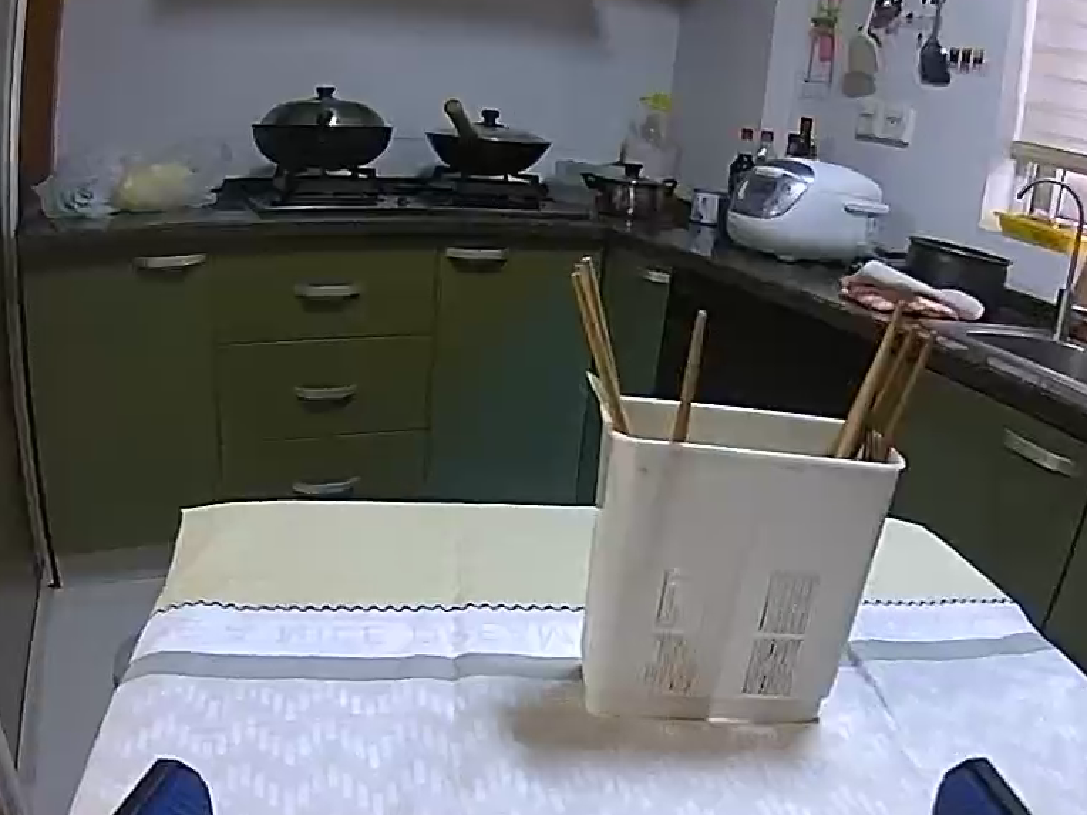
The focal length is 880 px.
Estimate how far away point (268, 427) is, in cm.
180.7
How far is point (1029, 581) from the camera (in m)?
1.037
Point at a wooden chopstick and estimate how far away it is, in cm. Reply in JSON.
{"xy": [865, 393], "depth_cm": 43.5}
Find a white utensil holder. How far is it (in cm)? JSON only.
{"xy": [732, 541], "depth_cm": 41.0}
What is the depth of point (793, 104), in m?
2.059
